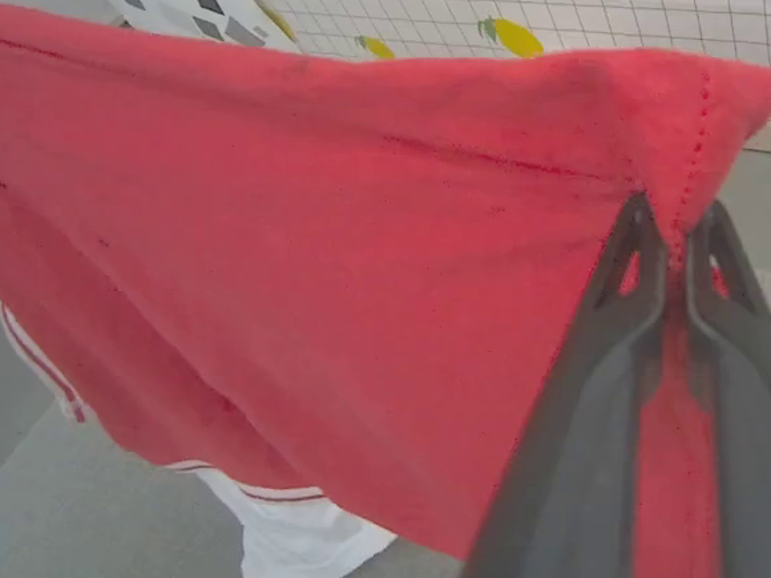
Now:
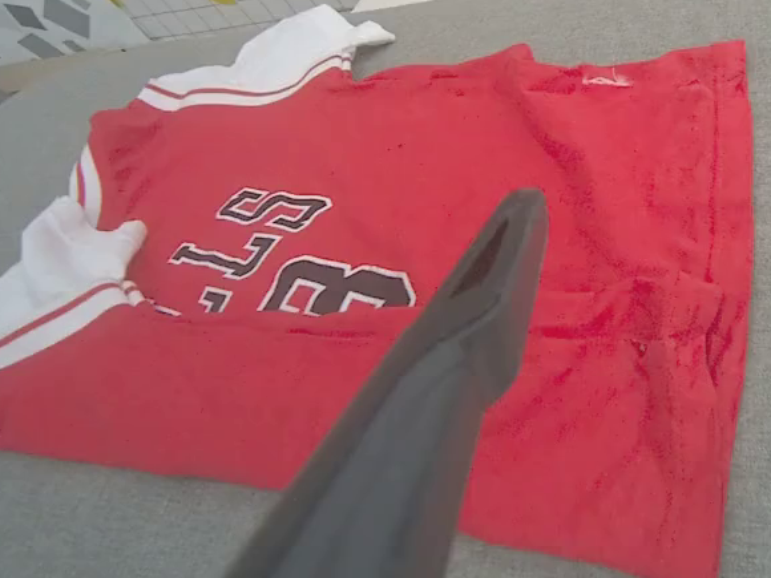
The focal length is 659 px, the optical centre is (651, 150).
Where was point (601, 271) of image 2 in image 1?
out of view
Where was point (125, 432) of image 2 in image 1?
out of view
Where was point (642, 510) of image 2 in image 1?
out of view
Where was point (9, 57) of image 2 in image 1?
hidden
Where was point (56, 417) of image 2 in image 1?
out of view
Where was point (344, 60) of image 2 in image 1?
hidden
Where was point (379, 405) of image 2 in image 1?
on the gripper
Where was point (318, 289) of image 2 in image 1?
out of view
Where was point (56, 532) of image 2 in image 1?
out of view
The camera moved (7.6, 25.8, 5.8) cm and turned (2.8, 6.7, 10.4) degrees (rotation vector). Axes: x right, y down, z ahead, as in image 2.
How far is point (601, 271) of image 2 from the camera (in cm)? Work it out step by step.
Same point in image 1: out of view, so can't triangulate
Depth ≈ 26.6 cm
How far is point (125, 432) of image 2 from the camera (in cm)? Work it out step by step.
Same point in image 1: out of view, so can't triangulate
Depth ≈ 26.7 cm
